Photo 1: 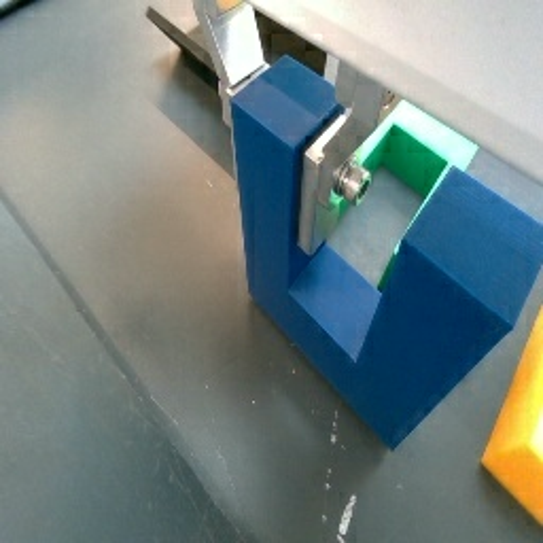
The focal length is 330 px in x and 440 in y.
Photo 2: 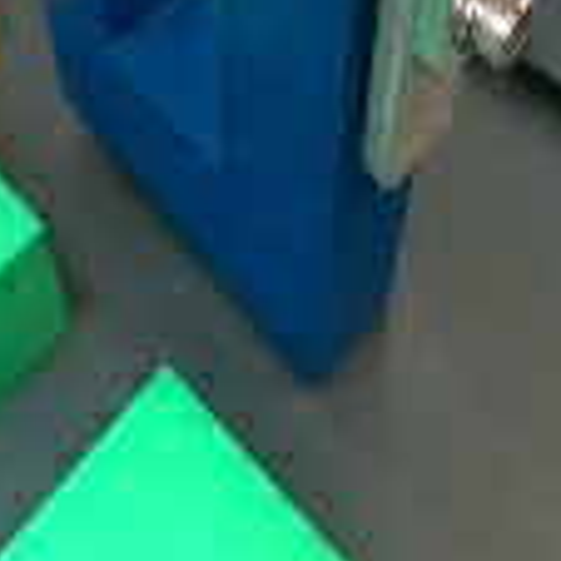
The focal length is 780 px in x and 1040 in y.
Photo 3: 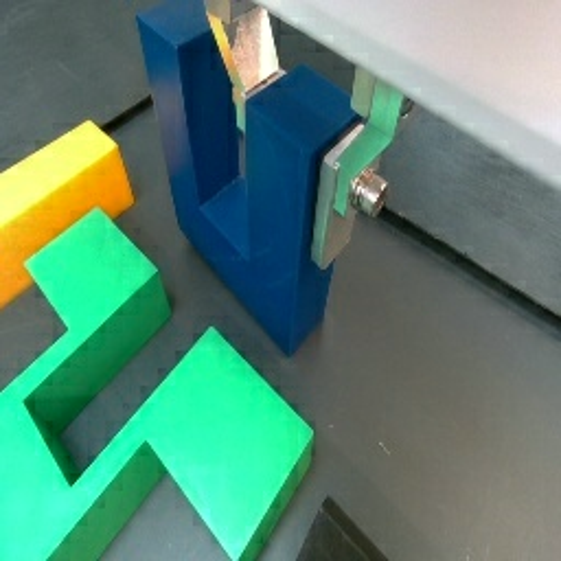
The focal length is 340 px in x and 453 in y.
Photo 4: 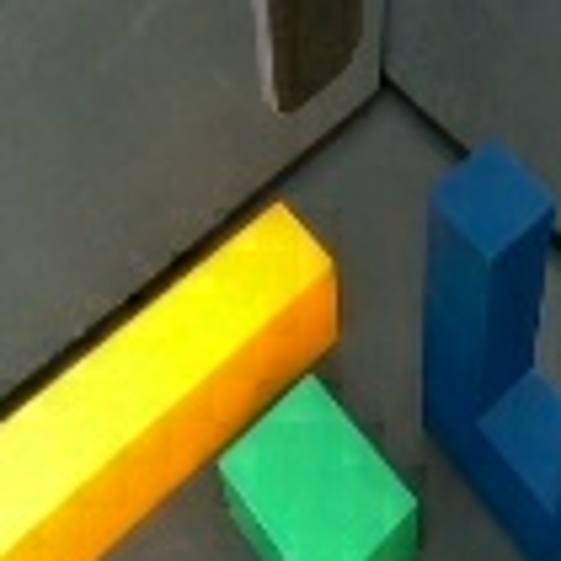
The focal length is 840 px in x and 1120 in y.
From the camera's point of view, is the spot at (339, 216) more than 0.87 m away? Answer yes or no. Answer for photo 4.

No

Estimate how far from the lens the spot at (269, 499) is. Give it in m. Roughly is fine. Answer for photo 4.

~0.30 m

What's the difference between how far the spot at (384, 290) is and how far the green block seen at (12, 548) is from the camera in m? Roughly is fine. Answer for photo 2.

~0.05 m

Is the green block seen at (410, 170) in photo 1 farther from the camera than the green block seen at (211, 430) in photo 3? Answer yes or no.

Yes

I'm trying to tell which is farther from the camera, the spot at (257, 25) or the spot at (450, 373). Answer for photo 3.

The spot at (450, 373)

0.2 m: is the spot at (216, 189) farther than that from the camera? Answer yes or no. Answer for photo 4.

Yes

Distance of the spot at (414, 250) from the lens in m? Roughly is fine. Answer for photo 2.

~0.21 m

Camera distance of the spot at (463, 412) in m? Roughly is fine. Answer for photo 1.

~0.18 m

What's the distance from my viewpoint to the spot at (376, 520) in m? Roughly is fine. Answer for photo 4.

~0.29 m

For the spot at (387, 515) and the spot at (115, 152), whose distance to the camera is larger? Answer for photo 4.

The spot at (115, 152)

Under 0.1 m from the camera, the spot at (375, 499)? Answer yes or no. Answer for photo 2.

No

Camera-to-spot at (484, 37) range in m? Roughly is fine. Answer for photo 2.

~0.11 m

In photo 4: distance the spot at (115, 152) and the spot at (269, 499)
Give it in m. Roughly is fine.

~0.15 m

